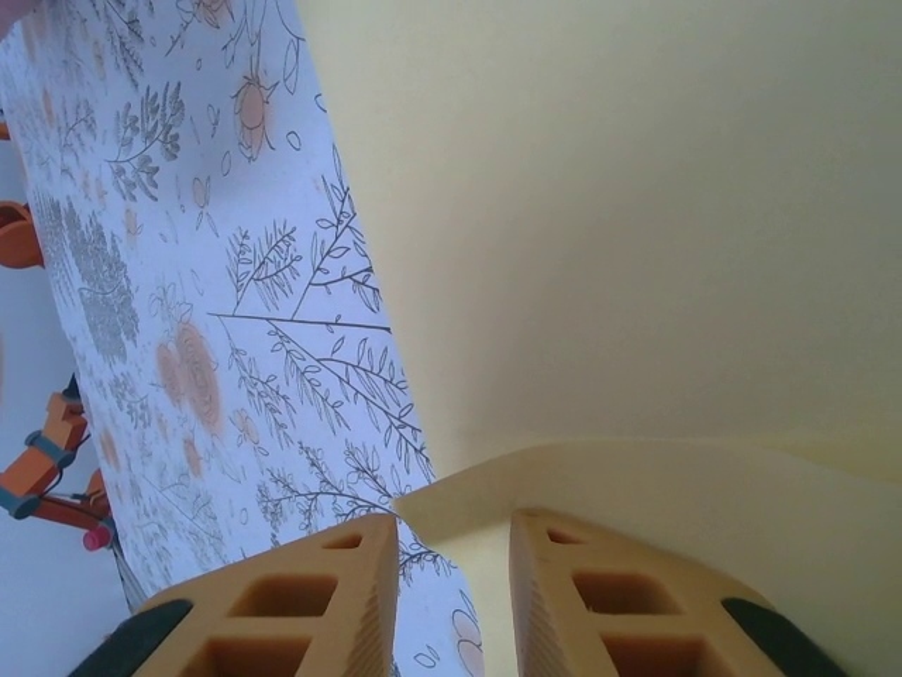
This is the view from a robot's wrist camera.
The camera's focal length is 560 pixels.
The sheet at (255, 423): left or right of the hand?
left
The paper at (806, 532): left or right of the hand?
right
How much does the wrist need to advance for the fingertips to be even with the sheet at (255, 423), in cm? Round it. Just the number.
8
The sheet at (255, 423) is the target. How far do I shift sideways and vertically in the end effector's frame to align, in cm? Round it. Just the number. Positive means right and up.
(-6, -3)
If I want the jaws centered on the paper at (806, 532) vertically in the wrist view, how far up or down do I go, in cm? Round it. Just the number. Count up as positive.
+3
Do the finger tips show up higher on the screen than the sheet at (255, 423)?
no
